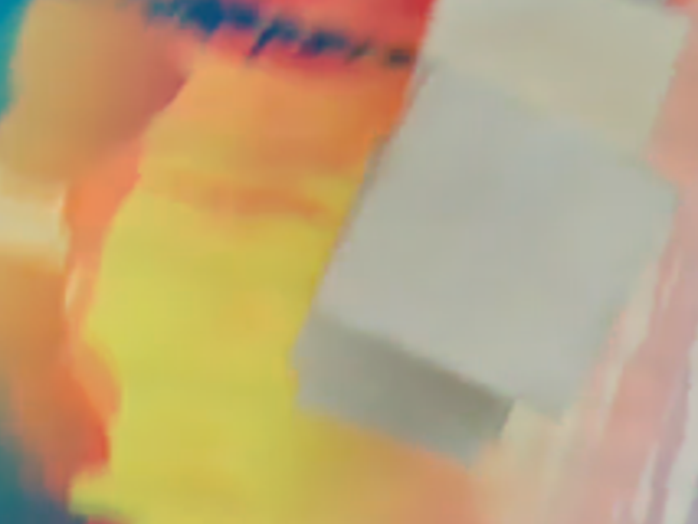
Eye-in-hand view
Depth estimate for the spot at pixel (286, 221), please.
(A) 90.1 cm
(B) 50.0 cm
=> (B)
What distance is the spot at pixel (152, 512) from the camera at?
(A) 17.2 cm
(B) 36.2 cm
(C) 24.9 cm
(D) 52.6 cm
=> (D)
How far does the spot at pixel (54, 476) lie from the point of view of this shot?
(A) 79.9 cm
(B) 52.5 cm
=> (B)
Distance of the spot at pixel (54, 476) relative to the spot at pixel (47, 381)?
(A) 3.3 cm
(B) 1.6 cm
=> (A)
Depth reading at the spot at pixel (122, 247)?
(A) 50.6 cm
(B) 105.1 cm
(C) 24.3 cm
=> (A)
